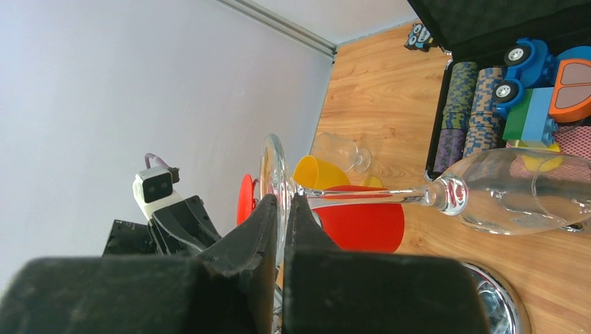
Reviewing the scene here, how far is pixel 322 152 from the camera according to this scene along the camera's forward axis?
62.6 cm

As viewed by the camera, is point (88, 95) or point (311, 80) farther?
point (311, 80)

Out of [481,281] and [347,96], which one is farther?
[347,96]

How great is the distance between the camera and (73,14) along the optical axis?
64.2cm

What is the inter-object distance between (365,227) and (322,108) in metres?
0.678

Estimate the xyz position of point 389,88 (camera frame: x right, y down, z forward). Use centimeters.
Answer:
(21.1, -16.8, 64.7)

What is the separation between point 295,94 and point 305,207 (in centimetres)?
81.5

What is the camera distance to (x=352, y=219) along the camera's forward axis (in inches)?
12.22

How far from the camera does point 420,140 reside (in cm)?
54.7

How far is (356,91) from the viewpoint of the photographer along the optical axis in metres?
0.745

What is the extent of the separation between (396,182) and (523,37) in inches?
11.45

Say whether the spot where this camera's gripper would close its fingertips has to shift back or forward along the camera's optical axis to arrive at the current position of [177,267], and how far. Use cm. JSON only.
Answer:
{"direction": "back", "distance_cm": 11.6}

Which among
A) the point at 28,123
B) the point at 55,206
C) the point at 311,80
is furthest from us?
the point at 311,80

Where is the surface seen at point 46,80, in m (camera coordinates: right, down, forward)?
(-0.532, -0.184, 0.639)

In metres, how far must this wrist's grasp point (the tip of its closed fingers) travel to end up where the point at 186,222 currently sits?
0.301

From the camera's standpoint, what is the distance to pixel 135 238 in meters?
0.438

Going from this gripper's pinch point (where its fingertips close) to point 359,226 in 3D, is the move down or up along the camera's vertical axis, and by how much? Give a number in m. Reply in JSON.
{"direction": "down", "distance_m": 0.046}

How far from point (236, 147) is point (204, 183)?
13.4cm

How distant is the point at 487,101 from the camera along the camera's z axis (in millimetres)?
410

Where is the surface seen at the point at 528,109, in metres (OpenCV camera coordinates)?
(0.277, -0.065, 0.347)

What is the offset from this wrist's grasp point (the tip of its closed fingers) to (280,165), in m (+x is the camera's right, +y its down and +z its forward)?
(0.000, -0.018, -0.005)

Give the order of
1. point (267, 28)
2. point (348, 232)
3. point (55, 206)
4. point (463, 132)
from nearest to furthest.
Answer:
point (348, 232) < point (463, 132) < point (55, 206) < point (267, 28)

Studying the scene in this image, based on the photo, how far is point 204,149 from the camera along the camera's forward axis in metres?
0.811

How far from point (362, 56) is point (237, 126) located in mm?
381

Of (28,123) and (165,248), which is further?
(28,123)

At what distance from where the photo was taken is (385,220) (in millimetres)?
321
